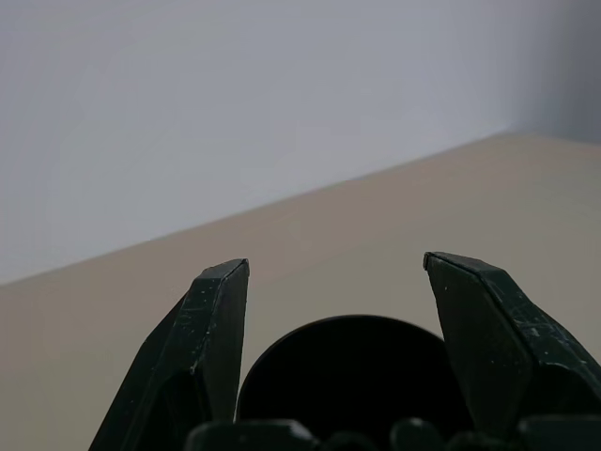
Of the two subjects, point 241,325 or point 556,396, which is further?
point 241,325

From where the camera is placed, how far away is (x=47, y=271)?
19.11 inches

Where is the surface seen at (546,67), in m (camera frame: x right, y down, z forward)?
(0.539, -0.353, 0.804)

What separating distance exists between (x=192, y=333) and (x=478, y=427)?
63 mm

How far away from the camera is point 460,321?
0.085 meters

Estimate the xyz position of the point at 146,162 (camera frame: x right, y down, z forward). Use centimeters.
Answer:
(-20.2, -8.6, 48.5)

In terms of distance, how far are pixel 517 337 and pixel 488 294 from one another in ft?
0.036

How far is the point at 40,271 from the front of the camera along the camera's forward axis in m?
0.482

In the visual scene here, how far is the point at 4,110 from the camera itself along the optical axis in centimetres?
40.3

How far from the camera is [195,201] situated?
20.99 inches

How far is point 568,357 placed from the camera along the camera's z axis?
0.199 feet

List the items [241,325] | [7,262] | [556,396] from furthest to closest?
[7,262], [241,325], [556,396]

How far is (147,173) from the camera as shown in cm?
49.1

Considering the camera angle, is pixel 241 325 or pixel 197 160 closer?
pixel 241 325

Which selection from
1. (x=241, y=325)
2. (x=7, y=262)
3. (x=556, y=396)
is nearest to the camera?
(x=556, y=396)

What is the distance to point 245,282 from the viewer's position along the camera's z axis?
0.097 metres

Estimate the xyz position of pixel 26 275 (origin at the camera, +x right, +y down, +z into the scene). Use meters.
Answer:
(-0.358, 0.064, 0.477)

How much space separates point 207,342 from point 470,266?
0.058m

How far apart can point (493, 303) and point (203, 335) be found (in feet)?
0.180

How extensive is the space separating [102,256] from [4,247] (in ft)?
0.362

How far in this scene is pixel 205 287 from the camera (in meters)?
0.075

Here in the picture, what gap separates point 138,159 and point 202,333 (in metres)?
0.471

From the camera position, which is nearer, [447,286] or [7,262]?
[447,286]
